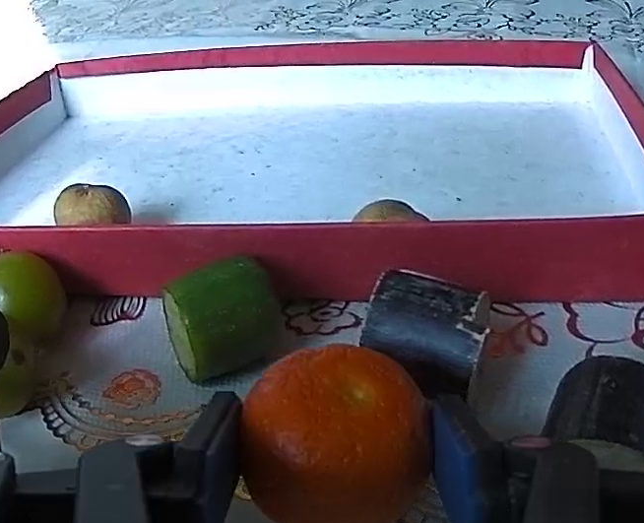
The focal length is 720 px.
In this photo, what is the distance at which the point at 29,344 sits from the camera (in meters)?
0.218

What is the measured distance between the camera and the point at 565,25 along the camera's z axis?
51.6cm

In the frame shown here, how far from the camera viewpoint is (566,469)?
0.087 m

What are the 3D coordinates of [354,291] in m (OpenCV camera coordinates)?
(0.011, 0.009, 0.237)

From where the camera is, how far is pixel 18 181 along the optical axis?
353mm

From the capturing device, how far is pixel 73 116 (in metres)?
0.418

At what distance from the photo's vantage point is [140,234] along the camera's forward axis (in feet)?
0.765

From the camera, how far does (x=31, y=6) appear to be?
0.780 metres

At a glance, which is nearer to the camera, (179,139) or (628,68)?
(179,139)

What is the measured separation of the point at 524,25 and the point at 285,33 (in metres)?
0.183

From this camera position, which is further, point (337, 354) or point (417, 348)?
point (417, 348)

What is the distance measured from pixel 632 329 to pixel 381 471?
130 mm

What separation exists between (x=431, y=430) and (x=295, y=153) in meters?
0.232

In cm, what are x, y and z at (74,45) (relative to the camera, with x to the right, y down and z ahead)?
(-20.7, -17.8, 56.8)

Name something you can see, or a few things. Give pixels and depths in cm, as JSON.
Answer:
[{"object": "red tray", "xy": [324, 251], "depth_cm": 22.9}]

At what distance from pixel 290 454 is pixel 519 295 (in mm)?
129

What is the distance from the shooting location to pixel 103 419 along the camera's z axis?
0.685 ft

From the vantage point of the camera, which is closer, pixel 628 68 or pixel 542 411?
pixel 542 411
